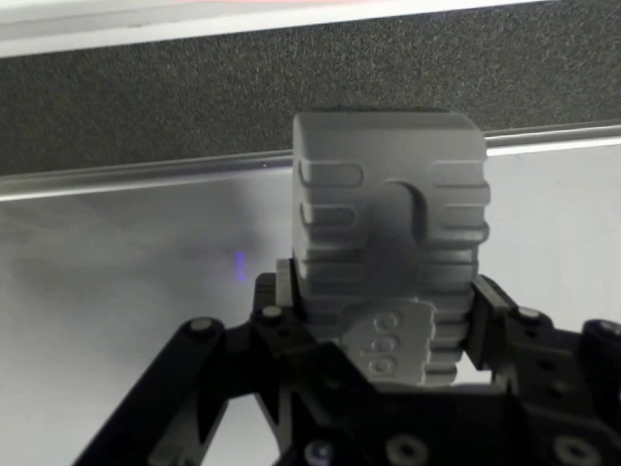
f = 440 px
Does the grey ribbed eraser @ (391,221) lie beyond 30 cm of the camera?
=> No.
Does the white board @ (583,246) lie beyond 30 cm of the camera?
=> Yes.
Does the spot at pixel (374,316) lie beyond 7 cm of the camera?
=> Yes.
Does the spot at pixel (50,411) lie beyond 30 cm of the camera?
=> Yes.
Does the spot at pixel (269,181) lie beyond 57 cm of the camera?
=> No.
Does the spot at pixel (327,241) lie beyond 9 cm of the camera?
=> Yes.
